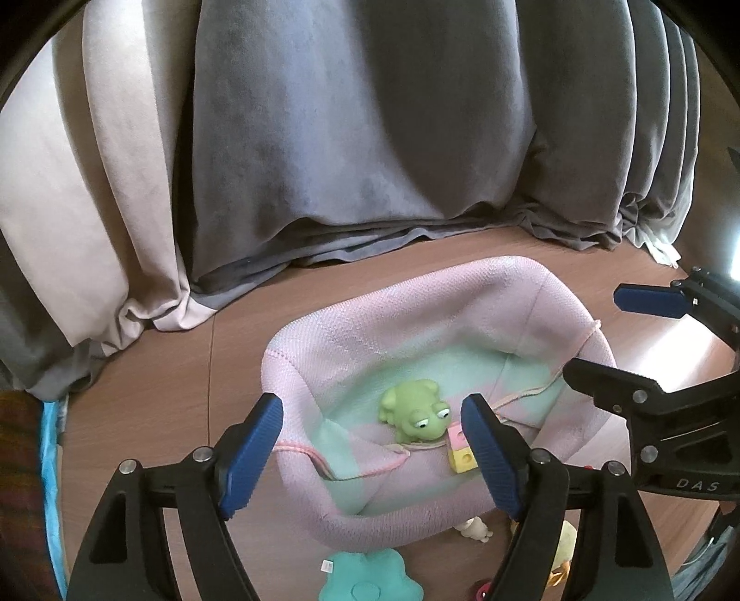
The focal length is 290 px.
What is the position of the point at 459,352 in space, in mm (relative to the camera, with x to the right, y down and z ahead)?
(79, 27, 249)

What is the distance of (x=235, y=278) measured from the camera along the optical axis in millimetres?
365

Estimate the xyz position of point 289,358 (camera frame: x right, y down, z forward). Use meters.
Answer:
(-0.051, 0.023, 0.171)

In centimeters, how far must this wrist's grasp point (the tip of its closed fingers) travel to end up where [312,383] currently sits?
6.7

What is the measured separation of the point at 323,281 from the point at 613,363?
1.124 ft

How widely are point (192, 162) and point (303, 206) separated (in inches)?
5.23

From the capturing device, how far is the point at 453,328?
0.233 meters

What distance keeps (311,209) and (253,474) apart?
0.933 feet

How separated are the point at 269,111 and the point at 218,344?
0.275 m

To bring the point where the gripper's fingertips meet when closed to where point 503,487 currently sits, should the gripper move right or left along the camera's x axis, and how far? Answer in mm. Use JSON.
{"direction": "right", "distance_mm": 39}

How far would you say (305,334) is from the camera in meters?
0.179

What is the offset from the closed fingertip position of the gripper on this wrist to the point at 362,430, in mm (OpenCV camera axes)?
(-7, 56, 97)

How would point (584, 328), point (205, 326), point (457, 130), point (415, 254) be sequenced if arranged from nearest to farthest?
point (584, 328), point (457, 130), point (205, 326), point (415, 254)

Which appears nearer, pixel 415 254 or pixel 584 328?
pixel 584 328

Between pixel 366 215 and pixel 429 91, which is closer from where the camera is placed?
pixel 429 91

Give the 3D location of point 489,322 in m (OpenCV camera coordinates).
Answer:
(0.097, 0.001, 0.224)

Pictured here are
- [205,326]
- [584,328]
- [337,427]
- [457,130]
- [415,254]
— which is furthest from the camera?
[415,254]

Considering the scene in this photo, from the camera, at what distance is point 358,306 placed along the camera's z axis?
0.188 m

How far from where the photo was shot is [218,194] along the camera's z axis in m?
0.234

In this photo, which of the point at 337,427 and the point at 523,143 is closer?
the point at 337,427

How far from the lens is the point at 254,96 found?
0.554 feet

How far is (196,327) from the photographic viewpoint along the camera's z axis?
348 mm

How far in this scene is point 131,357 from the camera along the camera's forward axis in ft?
1.060

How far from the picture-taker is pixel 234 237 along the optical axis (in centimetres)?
29.2

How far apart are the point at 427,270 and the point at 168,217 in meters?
0.331

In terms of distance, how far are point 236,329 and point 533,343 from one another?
0.335 m

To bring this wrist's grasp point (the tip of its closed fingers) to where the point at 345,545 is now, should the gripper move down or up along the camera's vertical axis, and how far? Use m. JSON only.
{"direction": "down", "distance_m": 0.076}
